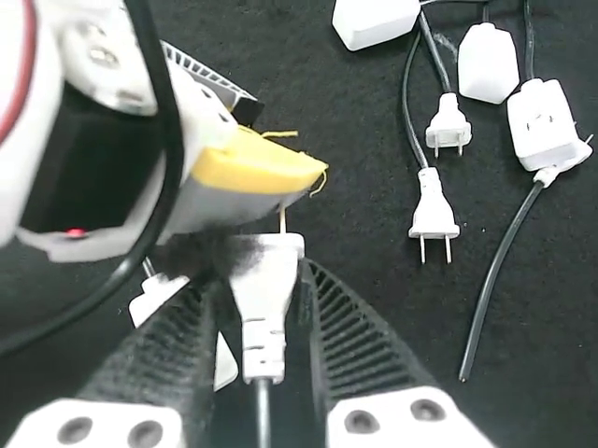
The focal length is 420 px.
| the point at 228,333 observed depth | 19.5 cm. |
| the white plug at 263,302 observed depth | 11.5 cm. |
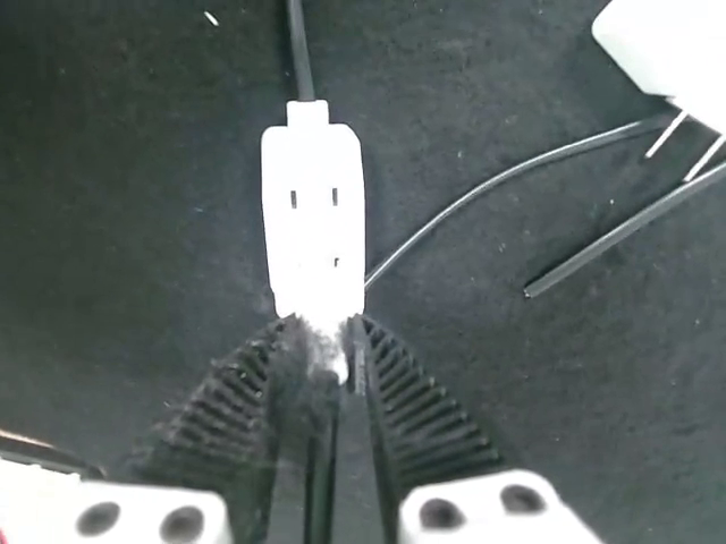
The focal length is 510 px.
| the worktop at 112,136 observed depth | 15.4 cm. |
| the point at 182,381 observed depth | 19.0 cm. |
